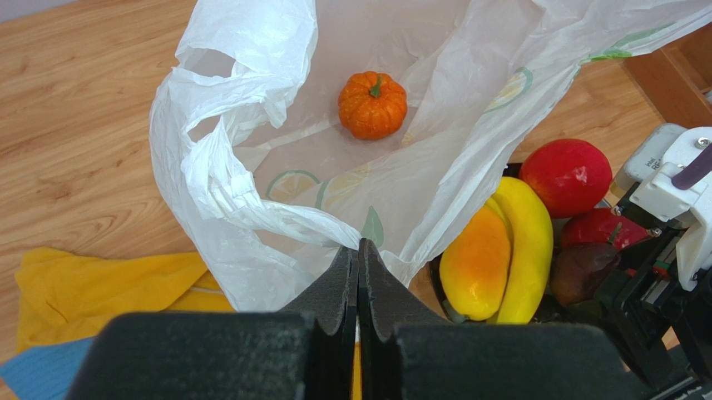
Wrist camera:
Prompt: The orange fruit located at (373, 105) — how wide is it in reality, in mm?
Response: approx. 80 millimeters

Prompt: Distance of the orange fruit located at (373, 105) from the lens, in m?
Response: approx. 0.401 meters

